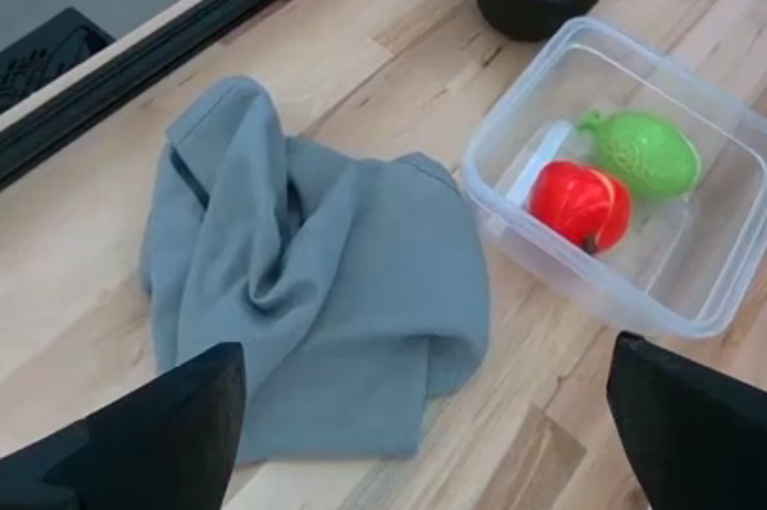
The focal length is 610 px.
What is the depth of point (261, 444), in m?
0.309
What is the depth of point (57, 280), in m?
0.346
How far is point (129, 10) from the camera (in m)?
1.512
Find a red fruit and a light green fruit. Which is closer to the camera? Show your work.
Red fruit: pixel (580, 204), depth ≈ 35.3 cm
Light green fruit: pixel (645, 150), depth ≈ 39.2 cm
Depths: 35.3 < 39.2
Answer: red fruit
